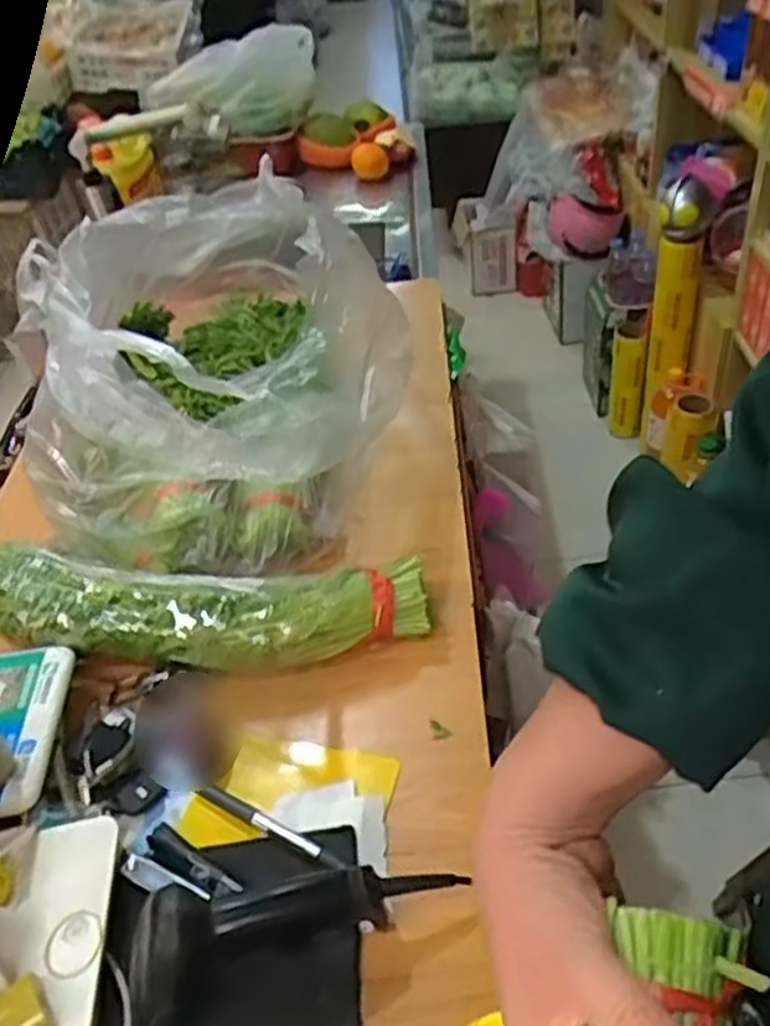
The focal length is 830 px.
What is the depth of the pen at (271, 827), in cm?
56.8
